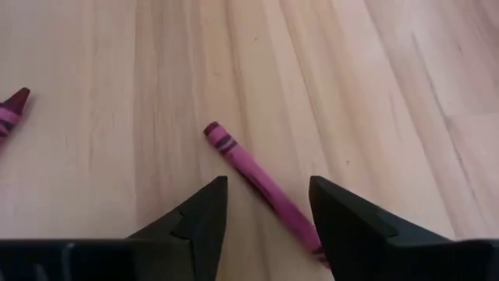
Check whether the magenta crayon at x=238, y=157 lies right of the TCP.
no
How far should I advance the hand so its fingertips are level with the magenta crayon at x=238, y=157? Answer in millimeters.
approx. 7 mm
